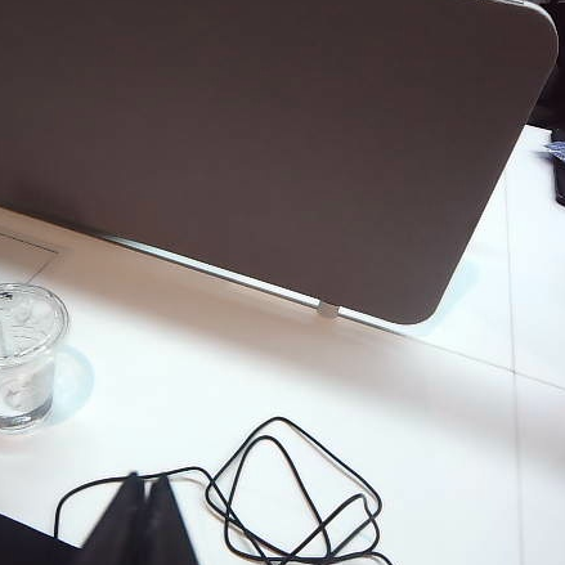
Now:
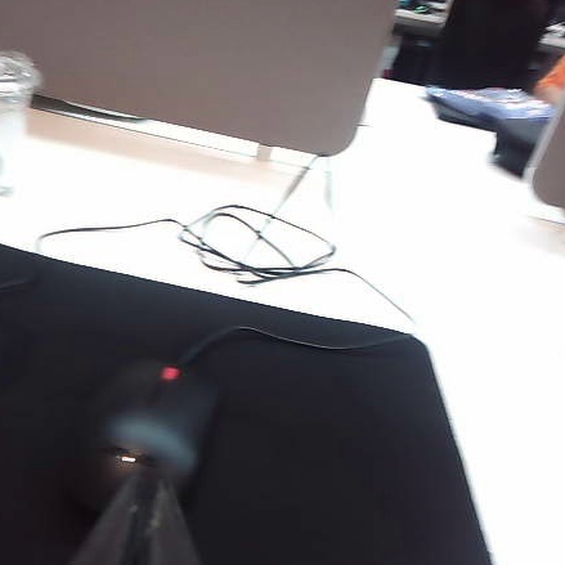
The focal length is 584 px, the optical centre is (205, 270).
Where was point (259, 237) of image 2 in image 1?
[298, 483]
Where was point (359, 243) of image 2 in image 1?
[414, 491]
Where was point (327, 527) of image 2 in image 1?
out of view
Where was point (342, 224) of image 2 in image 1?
[400, 449]
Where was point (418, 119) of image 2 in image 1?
[533, 203]
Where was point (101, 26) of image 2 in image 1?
[154, 183]
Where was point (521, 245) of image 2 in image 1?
out of view
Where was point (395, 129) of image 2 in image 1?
[499, 231]
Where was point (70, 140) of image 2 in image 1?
[120, 301]
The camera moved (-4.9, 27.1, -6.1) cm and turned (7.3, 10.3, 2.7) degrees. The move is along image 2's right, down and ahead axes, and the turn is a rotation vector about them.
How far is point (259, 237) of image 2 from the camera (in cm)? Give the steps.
In image 1: (298, 483)
Lens distortion: small
With the camera's turn undone = (298, 483) rotated by (-7.3, -10.3, -2.7) degrees = (206, 566)
Shift in y = 566 - 237 = 329 px
Pixels from centre = 566 - 270 = 296 px
Depth = (focal length * move down - pixels from centre * move ahead) / shift = (584 * 27.1 - 296 * (-6.1)) / 329 = (15826.4 - (-1805.6)) / 329 = 17632 / 329 = 53.6 cm
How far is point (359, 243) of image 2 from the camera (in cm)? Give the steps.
In image 1: (414, 491)
Lens distortion: small
With the camera's turn undone = (414, 491) rotated by (-7.3, -10.3, -2.7) degrees = (322, 559)
Shift in y = 559 - 243 = 316 px
Pixels from centre = 559 - 270 = 289 px
Depth = (focal length * move down - pixels from centre * move ahead) / shift = (584 * 27.1 - 289 * (-6.1)) / 316 = (15826.4 - (-1762.9)) / 316 = 17589.3 / 316 = 55.7 cm
